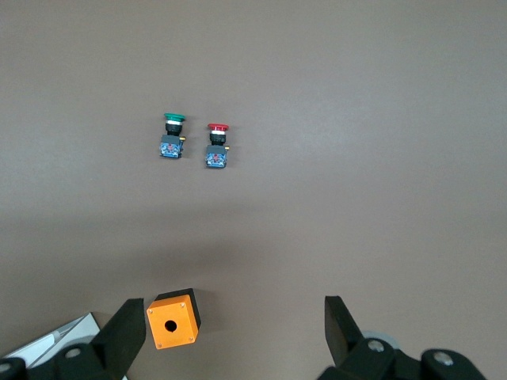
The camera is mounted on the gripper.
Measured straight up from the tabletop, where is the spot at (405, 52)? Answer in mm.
0 mm

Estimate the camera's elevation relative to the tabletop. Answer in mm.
579 mm

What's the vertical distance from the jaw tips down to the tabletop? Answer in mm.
423 mm

